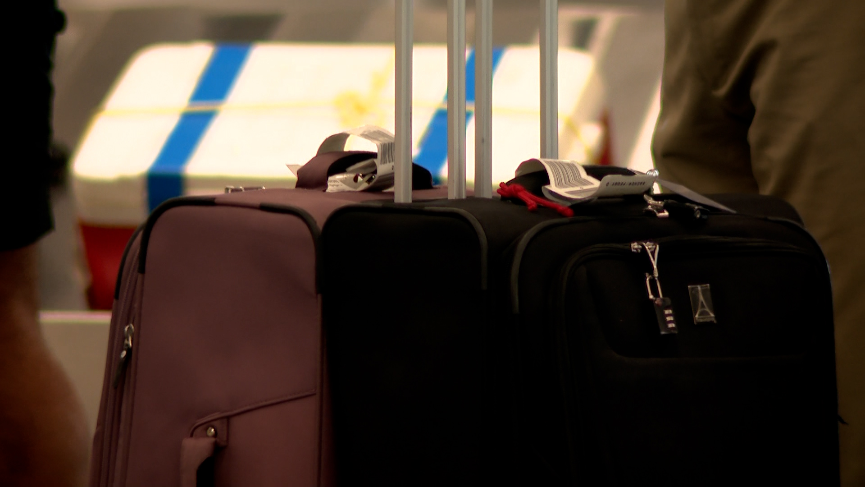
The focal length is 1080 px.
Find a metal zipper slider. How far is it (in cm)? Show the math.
Pixel: (125, 353)
Edges: (115, 388), (131, 323)
Apparent size = √((131 − 115)² + (388 − 323)²) = 67 px
Real size ≈ 8.0 cm
Depth = focal length × real size / apparent size = 1080 × 8.0 / 67 = 129.0 cm
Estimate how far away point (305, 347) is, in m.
1.152
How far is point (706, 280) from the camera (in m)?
1.094
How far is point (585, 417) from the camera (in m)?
1.023
